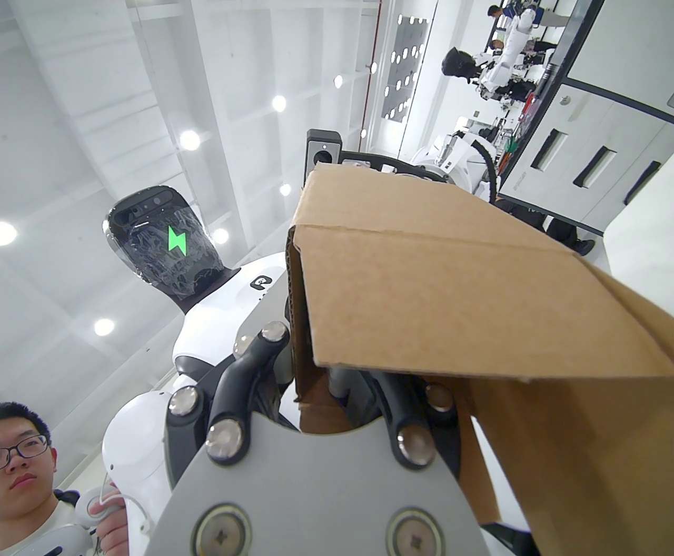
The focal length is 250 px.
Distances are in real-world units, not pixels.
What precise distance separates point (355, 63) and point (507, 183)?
571.8cm

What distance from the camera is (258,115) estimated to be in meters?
3.880

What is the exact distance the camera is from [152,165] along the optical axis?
3343 mm

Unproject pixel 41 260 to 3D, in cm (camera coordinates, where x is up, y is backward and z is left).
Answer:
(14.4, -274.9, 323.8)

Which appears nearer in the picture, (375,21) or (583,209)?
(583,209)

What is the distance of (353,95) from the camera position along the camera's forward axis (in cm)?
540.3

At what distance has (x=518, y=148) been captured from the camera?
69.0 cm

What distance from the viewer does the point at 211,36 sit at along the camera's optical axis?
2.990 metres

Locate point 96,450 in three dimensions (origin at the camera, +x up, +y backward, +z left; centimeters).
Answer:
(-273.1, -365.6, 348.7)

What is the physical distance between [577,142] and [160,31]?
4.308m

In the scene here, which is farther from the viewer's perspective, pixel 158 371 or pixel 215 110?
pixel 158 371

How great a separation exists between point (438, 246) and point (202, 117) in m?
4.373

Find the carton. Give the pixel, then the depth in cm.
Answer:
[422, 296], 7.2 cm

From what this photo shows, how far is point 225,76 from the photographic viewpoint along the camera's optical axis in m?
3.315

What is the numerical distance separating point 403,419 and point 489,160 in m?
0.263

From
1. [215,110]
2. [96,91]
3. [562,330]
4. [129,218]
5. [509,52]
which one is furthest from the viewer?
[215,110]

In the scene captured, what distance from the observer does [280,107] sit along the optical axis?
411.5 centimetres

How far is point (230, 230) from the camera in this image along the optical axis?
14.434 feet
